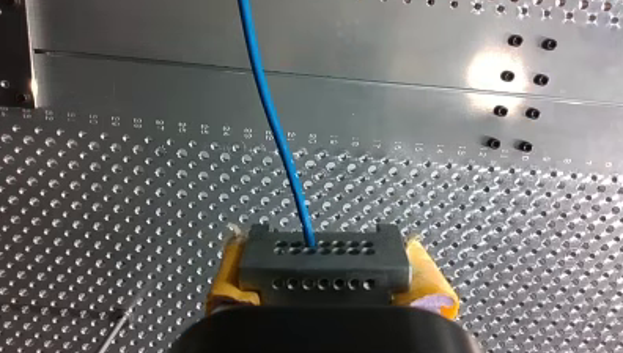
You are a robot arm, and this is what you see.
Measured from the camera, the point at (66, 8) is 41.0 cm away.
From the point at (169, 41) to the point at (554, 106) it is 34.7 cm.
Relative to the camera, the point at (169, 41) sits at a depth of 41.6 cm.
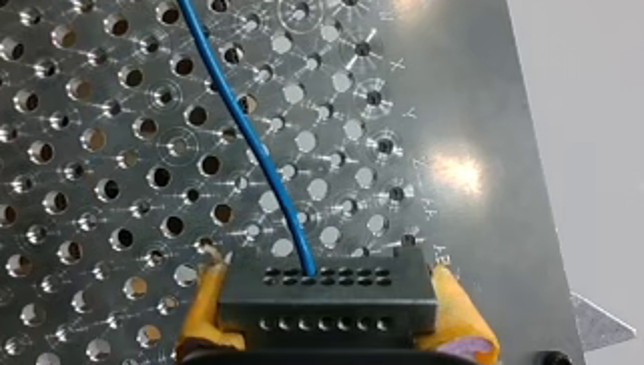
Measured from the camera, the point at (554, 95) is 26.2 cm away.
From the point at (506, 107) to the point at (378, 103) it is 5.3 cm.
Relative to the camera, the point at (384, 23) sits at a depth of 24.3 cm.
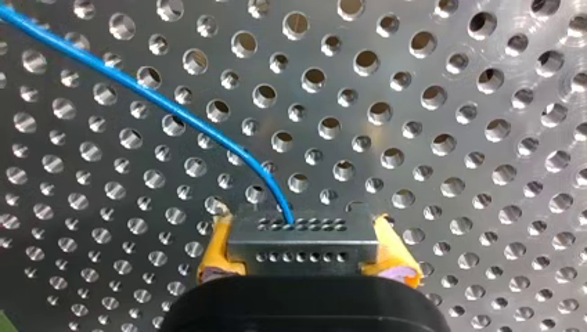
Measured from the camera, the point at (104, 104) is 16.7 cm away.
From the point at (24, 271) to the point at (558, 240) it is 25.9 cm.
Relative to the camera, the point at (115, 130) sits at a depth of 17.3 cm.
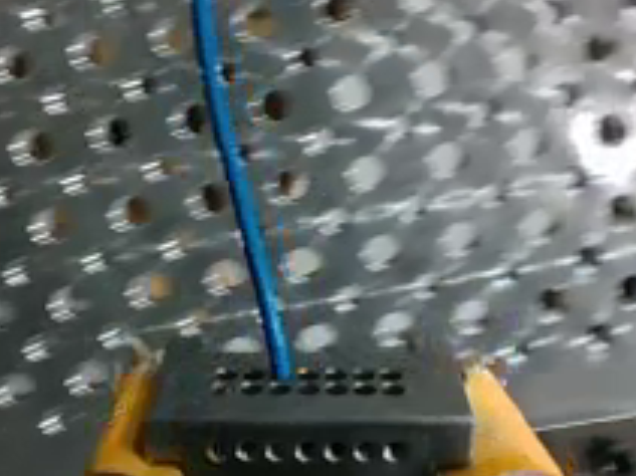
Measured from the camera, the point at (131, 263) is 22.6 cm away.
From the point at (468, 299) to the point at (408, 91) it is 5.3 cm.
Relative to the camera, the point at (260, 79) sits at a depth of 22.1 cm.
